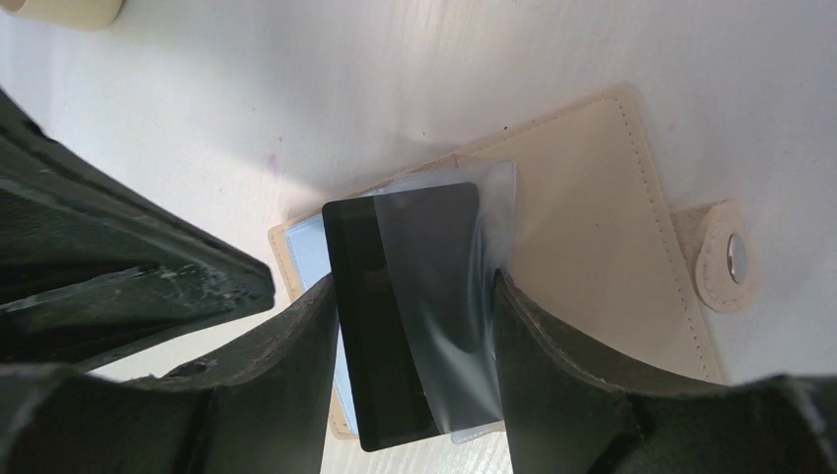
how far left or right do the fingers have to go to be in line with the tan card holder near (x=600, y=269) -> Right by 5.8cm.
